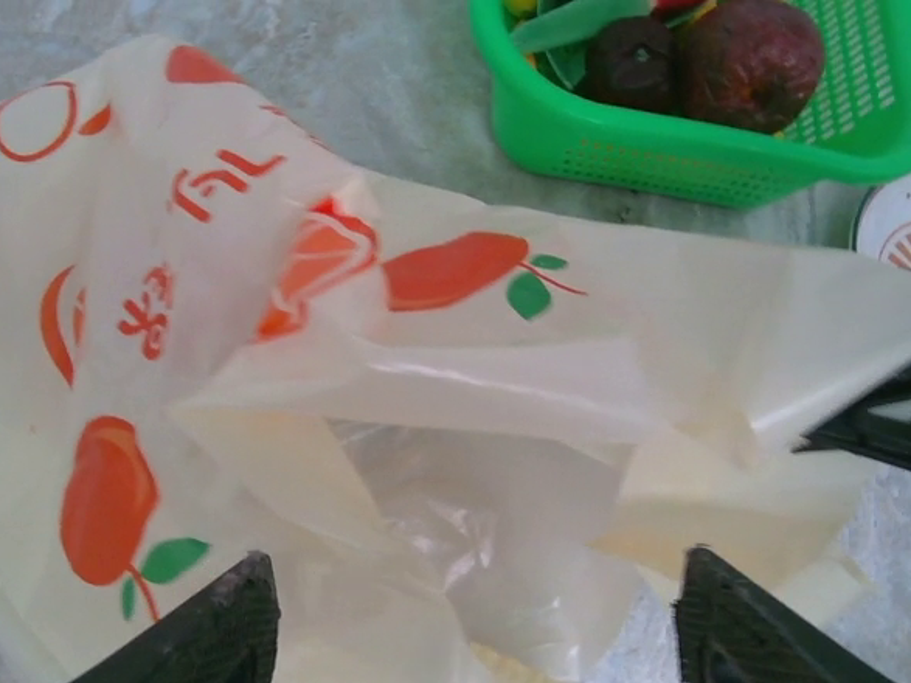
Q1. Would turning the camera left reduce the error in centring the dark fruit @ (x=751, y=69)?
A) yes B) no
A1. B

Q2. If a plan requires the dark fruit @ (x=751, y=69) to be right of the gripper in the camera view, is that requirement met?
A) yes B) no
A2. A

